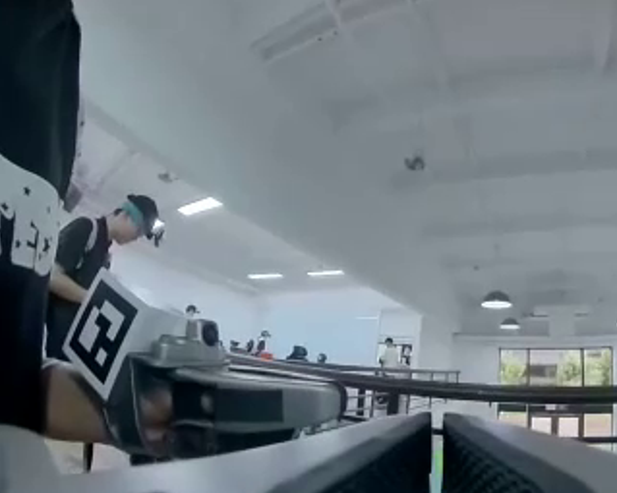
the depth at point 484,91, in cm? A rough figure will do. Measured from the camera, point 484,91 is 237 cm away.
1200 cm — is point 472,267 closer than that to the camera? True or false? True
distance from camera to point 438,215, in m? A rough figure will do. The depth of point 438,215 is 4.89 m.
